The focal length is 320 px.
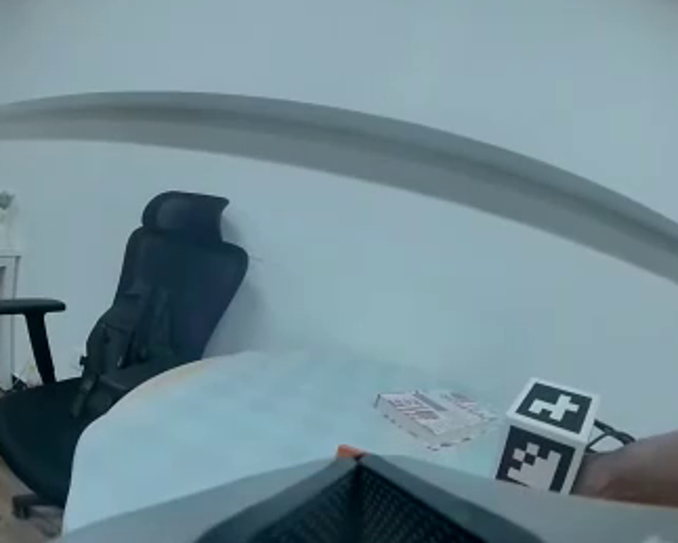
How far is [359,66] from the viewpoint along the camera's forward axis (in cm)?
90.4

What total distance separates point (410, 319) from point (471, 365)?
0.267 metres

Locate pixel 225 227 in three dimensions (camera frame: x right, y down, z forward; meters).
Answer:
(-0.401, -0.161, 1.093)

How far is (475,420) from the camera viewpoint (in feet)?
1.943

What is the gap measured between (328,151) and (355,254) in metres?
0.369

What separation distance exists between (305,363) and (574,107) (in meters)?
1.142

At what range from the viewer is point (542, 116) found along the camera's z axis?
0.838 m

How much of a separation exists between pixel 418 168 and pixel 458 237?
0.878ft

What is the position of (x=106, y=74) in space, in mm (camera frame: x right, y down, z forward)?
(-921, -814, 1014)

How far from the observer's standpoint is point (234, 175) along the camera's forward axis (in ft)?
3.600

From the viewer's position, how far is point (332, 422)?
53.7 centimetres

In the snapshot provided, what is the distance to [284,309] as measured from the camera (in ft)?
3.494

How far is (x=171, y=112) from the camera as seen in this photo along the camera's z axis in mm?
1133

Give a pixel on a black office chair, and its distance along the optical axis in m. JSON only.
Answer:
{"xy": [162, 300], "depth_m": 0.878}

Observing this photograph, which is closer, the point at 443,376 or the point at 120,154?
the point at 443,376

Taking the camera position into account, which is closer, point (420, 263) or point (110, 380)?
point (110, 380)

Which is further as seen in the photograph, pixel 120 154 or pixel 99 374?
pixel 120 154

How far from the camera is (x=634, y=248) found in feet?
3.069
